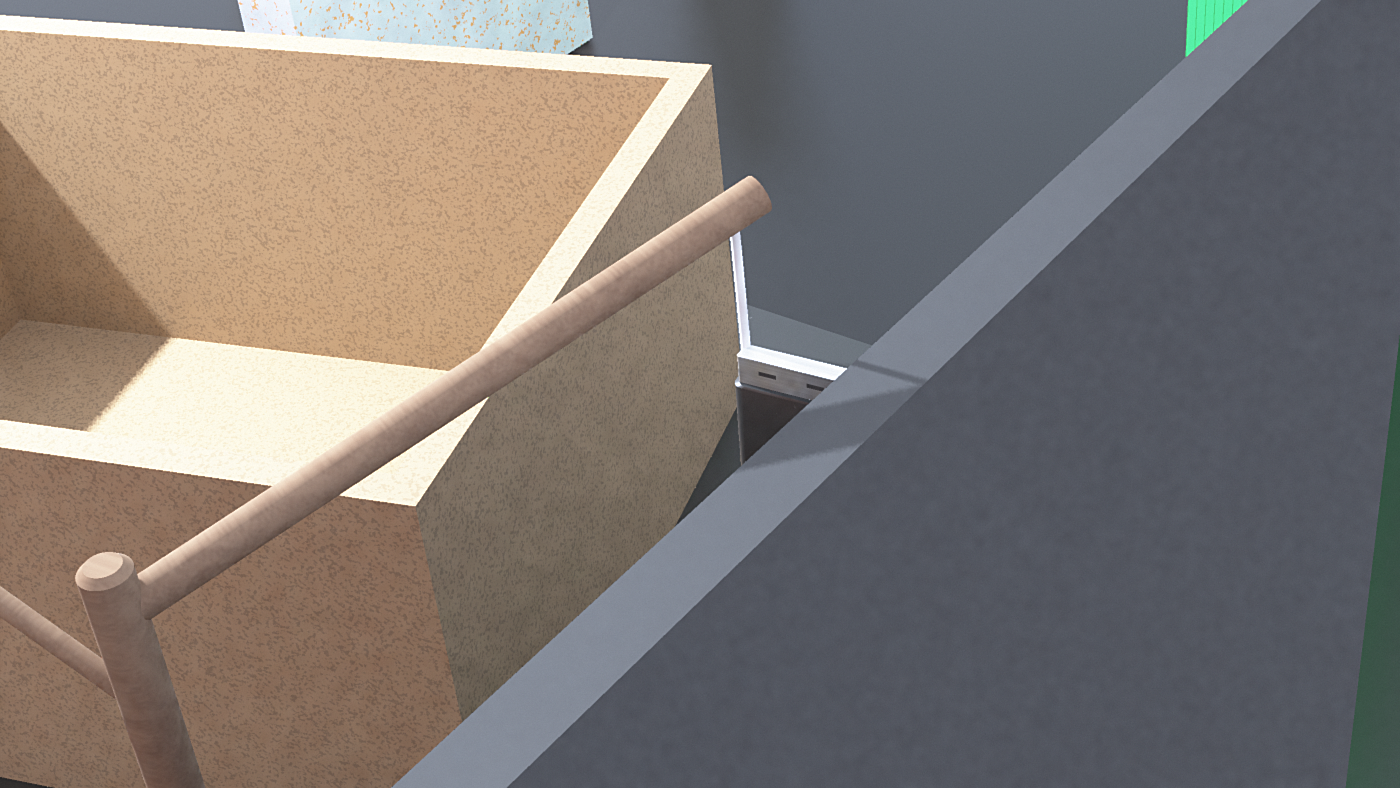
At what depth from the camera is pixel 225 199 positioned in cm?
100.8

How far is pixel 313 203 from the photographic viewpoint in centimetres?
99.2

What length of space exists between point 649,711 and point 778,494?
0.204ft

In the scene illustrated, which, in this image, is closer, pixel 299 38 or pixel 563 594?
pixel 563 594

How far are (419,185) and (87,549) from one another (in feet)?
0.942

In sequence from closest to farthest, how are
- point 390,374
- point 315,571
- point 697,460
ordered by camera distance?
1. point 315,571
2. point 697,460
3. point 390,374

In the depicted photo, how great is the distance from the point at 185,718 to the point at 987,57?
211.5cm

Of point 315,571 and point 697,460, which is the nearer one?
point 315,571

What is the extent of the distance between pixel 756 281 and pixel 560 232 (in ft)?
4.626

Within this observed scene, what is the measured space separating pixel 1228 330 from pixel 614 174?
25.6 centimetres

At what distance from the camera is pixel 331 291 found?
1.021 meters

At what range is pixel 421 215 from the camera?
38.41 inches

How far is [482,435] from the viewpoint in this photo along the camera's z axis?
71.3 centimetres

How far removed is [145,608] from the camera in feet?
1.582

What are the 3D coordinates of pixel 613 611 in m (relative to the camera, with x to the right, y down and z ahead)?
(-0.019, 0.047, 0.464)

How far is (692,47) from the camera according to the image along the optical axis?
2839 millimetres

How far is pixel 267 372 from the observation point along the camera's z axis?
1.040 meters

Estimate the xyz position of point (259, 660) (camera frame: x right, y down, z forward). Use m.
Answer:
(-0.152, 0.092, 0.739)

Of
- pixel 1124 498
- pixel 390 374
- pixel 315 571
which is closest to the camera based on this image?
pixel 1124 498

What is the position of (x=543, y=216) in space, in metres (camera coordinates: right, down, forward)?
(-0.070, -0.079, 0.954)

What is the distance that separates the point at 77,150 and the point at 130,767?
347mm

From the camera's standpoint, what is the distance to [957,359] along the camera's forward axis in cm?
53.2
